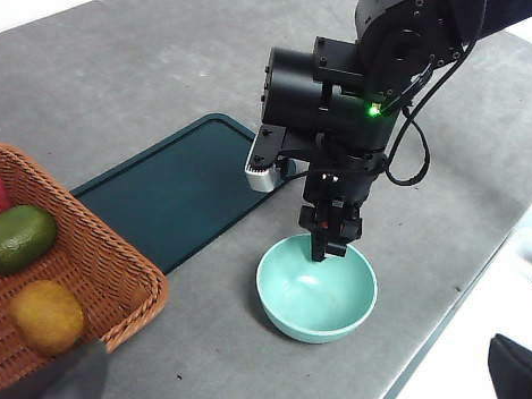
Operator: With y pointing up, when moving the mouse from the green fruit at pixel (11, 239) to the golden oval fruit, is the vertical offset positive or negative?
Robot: negative
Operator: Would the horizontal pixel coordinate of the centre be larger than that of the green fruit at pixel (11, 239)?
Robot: yes
